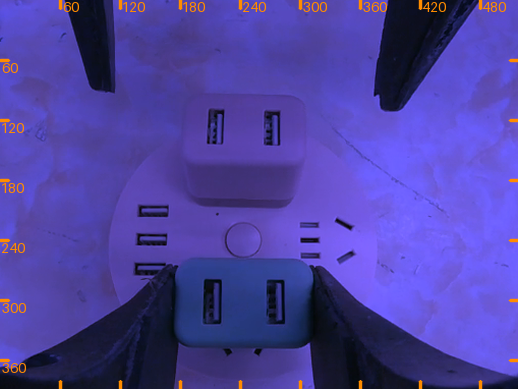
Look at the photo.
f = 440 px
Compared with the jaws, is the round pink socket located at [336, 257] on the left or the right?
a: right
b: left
a
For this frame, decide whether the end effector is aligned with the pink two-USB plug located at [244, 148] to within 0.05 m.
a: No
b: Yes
b
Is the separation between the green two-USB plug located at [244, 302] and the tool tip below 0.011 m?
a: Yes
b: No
b
